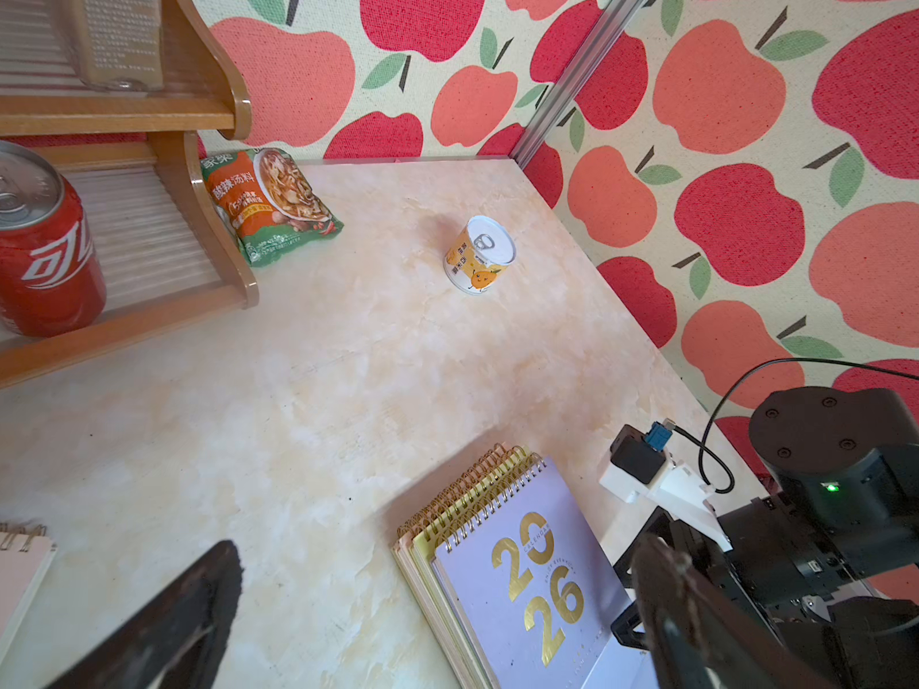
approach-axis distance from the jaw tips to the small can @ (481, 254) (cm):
39.5
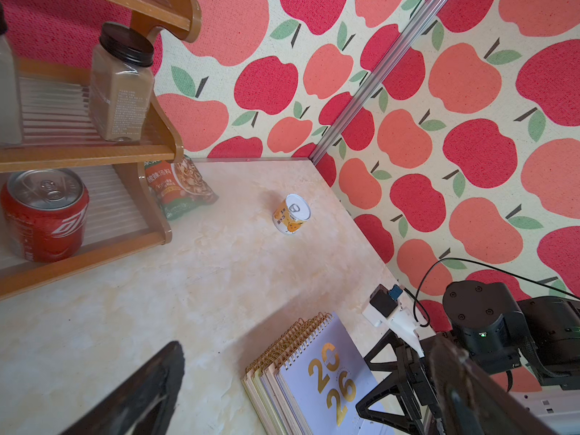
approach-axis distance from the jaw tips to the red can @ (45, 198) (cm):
16.0
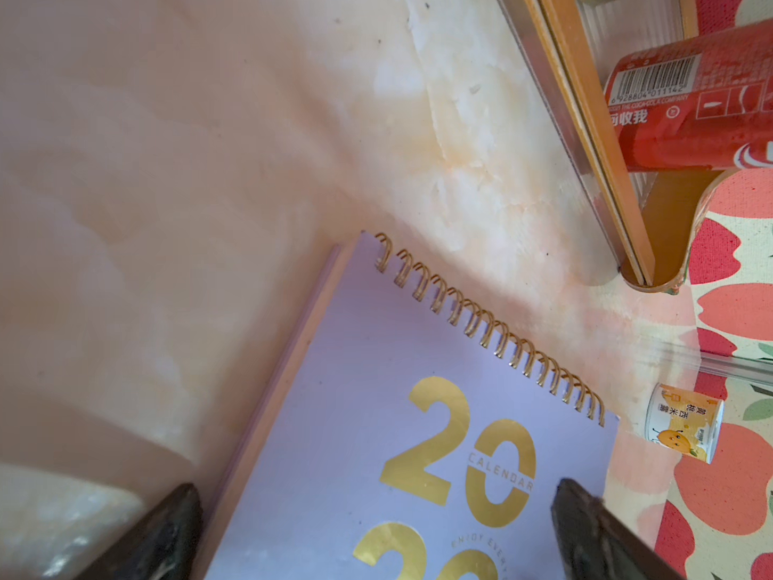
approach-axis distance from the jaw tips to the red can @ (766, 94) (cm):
12.0
